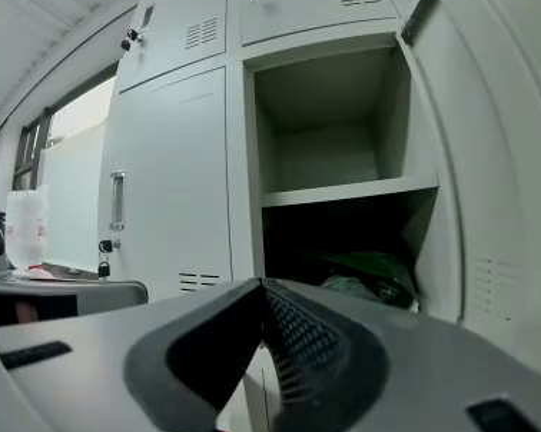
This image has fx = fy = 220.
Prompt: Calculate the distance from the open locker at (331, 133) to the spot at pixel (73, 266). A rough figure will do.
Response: 227 cm

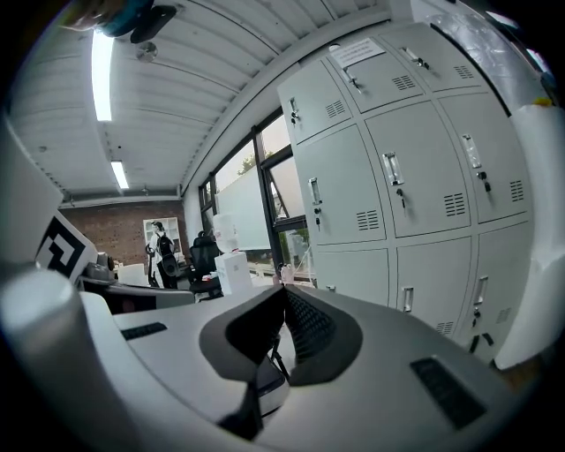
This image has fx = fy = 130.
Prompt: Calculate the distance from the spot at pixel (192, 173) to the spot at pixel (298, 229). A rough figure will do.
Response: 327 cm

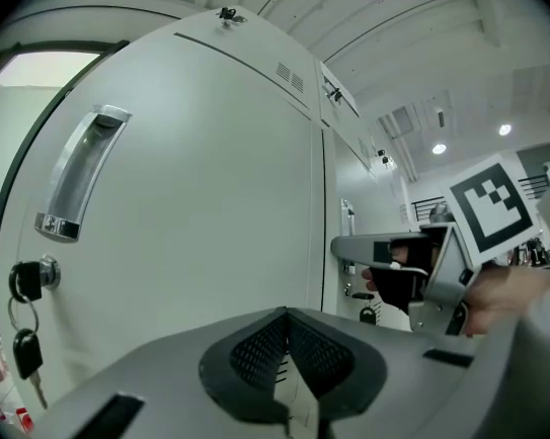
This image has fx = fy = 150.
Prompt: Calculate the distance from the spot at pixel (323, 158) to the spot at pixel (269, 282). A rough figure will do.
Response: 21 cm

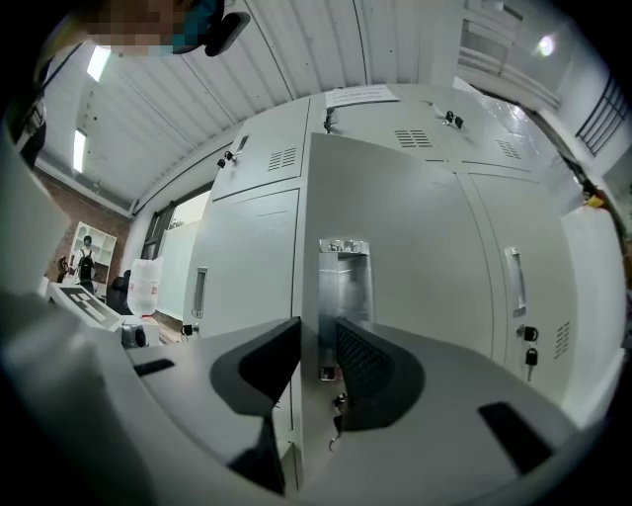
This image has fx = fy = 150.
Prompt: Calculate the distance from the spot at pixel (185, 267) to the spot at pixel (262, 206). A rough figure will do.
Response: 198 cm

